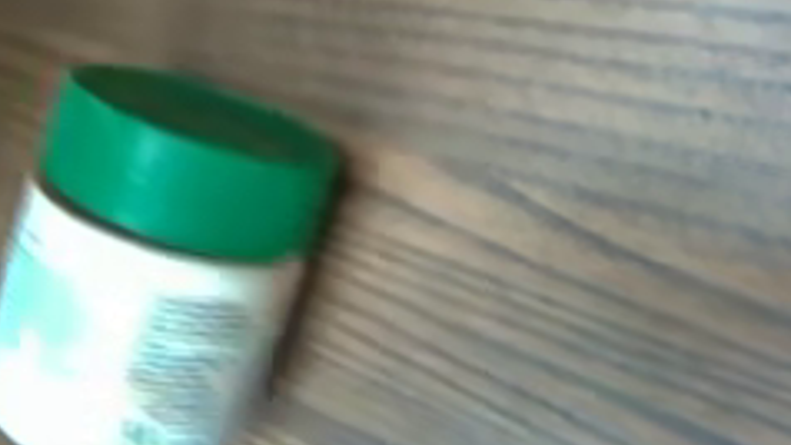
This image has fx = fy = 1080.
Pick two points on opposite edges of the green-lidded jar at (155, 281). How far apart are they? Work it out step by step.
True size ~ 6.6 cm
Endpoints: (14, 233), (284, 326)
Size in pixels = sqrt((284 - 14)**2 + (326 - 233)**2) = 286 px
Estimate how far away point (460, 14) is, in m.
0.253
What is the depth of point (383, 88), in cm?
26.5
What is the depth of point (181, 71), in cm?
29.2
